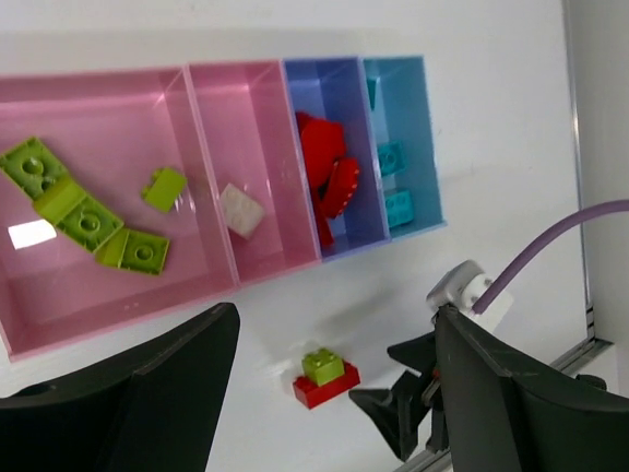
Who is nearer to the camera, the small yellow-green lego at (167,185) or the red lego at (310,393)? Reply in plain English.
The closer one is the small yellow-green lego.
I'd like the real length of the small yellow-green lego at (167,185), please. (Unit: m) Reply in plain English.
Estimated 0.033 m.
